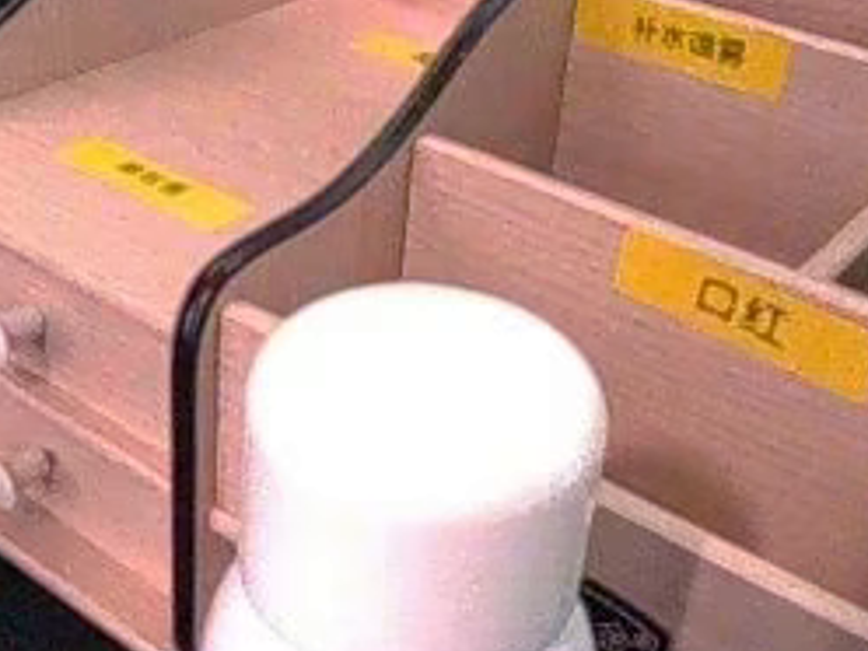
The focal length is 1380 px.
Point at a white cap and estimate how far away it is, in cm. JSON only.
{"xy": [421, 418], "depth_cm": 11.7}
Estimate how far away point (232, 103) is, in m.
0.340
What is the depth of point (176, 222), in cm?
28.8
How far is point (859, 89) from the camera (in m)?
0.275
